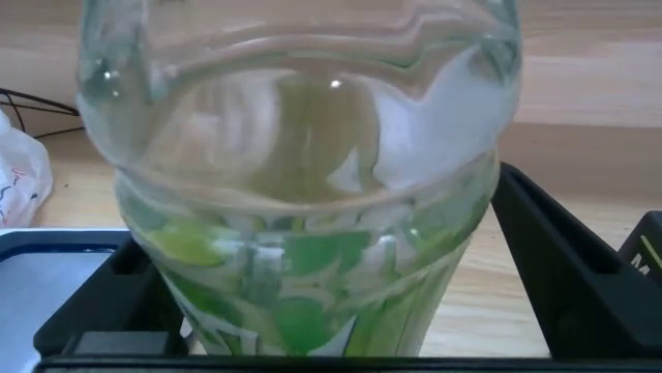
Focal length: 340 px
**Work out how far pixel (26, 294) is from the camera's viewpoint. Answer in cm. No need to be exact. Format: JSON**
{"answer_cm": 15}

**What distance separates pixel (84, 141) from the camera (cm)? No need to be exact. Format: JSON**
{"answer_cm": 39}

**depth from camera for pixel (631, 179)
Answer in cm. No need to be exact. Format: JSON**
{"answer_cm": 30}

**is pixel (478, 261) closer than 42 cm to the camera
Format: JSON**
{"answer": true}

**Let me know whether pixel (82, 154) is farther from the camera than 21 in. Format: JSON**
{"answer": false}

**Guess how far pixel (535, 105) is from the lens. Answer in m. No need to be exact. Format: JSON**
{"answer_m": 0.37}

